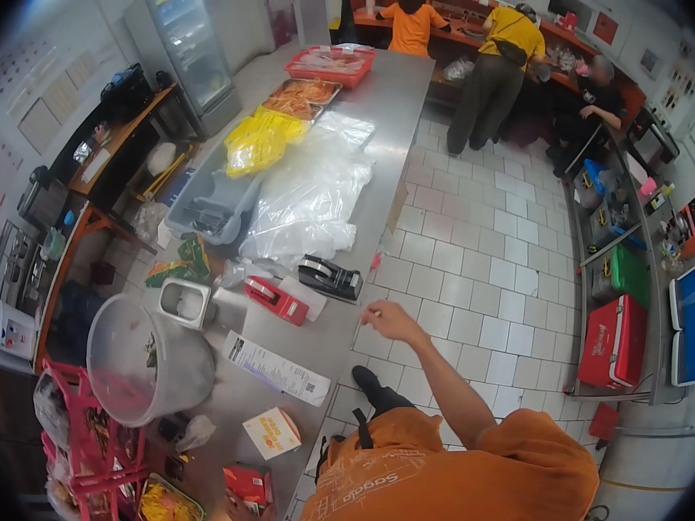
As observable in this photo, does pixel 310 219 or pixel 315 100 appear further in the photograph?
pixel 315 100

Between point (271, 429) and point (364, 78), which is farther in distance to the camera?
point (364, 78)

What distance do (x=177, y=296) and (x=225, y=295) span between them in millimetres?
166

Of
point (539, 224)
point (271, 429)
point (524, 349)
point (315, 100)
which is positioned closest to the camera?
point (271, 429)

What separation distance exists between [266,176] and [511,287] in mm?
1577

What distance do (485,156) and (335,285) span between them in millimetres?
2019

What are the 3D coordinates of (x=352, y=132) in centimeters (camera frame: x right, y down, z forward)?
(1.7, -48.0, 92.1)

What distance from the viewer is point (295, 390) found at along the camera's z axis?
600 mm

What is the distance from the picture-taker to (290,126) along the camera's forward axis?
81.3 cm

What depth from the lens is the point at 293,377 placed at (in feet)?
2.01

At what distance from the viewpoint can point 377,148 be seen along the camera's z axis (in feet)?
2.94

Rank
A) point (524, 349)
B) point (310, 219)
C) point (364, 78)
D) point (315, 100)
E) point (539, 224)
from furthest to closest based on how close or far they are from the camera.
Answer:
point (539, 224) > point (524, 349) > point (364, 78) > point (315, 100) > point (310, 219)

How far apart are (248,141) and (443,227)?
136.7cm

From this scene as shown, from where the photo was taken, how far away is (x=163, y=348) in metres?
0.40

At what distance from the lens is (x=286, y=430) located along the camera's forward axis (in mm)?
520

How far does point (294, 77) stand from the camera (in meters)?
1.04

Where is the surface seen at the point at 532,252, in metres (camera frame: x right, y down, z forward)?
(1.343, -0.049, 1.611)

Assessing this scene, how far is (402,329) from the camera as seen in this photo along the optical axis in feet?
1.61

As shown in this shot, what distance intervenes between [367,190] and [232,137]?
1.663ft

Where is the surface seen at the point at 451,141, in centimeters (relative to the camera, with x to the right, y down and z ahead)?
(83.6, -95.0, 188.1)

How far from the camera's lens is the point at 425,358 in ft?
1.48

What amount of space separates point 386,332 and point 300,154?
636 mm

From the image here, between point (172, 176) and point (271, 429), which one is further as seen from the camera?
point (172, 176)
